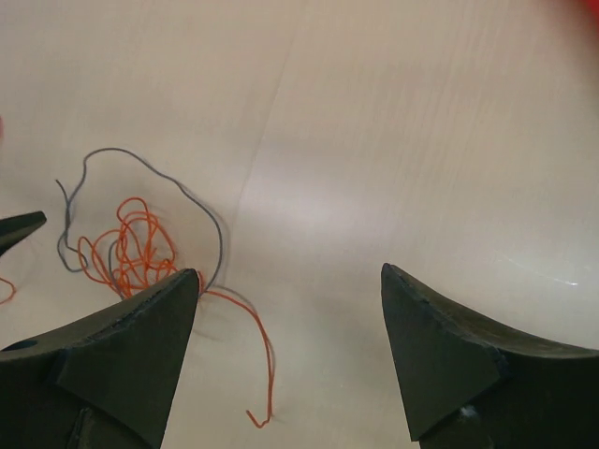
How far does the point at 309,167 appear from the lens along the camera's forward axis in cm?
26.0

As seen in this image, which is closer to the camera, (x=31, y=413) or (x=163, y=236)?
(x=31, y=413)

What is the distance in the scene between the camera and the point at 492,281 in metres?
0.216

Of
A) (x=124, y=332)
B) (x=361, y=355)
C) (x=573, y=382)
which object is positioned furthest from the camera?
(x=361, y=355)

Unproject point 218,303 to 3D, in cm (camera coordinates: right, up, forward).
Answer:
(-6.1, -5.6, 27.1)

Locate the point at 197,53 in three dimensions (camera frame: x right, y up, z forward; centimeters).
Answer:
(-8.5, 14.2, 30.0)

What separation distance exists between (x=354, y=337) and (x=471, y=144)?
0.465ft

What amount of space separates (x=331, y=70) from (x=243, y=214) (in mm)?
121

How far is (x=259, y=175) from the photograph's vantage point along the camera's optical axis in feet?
0.890

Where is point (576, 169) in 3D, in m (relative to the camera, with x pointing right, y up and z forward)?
(0.157, 0.033, 0.209)

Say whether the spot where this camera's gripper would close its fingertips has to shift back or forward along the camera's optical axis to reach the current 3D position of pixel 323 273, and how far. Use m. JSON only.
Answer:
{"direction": "forward", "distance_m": 0.099}

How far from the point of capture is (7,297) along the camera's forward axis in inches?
13.31

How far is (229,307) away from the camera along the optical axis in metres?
0.267

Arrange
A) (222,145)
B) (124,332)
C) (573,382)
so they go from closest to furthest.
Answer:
(573,382)
(124,332)
(222,145)

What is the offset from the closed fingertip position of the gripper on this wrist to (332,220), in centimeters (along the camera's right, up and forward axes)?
(2.6, 2.4, 10.1)

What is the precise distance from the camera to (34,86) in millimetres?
357

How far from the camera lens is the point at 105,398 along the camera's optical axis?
0.079m

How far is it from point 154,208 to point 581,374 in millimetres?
297

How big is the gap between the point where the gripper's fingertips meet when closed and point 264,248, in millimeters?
117

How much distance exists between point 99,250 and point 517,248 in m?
0.311

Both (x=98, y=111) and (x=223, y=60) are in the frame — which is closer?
(x=223, y=60)

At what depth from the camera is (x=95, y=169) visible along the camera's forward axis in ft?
1.055

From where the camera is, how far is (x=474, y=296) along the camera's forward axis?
21.9 cm

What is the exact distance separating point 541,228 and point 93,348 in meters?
0.228

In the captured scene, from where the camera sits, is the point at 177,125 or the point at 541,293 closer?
the point at 541,293

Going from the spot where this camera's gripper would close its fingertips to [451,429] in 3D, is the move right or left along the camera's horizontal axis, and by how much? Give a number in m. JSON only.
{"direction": "right", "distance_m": 0.039}

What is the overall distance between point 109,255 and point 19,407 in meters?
0.274
